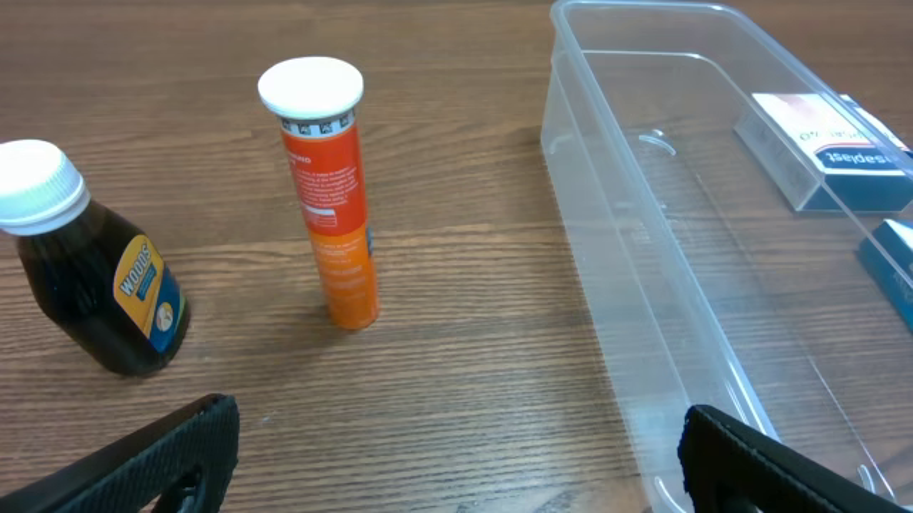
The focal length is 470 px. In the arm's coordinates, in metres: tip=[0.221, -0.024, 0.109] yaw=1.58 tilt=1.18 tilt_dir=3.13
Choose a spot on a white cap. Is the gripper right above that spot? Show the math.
White cap: at (43, 184)
Spot straight below the gripper: below the image
Offset right in the image ≈ -0.139 m
Offset up in the image ≈ 0.083 m
Image right, in the arm's axes = (cos(yaw), sin(yaw)) = (cos(1.58), sin(1.58)) = (-0.009, 1.000)
Image up, in the arm's axes = (-sin(yaw), cos(yaw)) = (-1.000, -0.009)
Move = offset right * image right + offset up * image up = -0.139 * (-0.009, 1.000) + 0.083 * (-1.000, -0.009) = (-0.082, -0.140) m
Goal = tip + move = (0.221, -0.024) + (-0.082, -0.140) = (0.139, -0.164) m
Distance to move = sqrt((-0.082)^2 + (-0.140)^2) = 0.162 m
Lined up (within 0.02 m)? 0.162 >= 0.02, so no
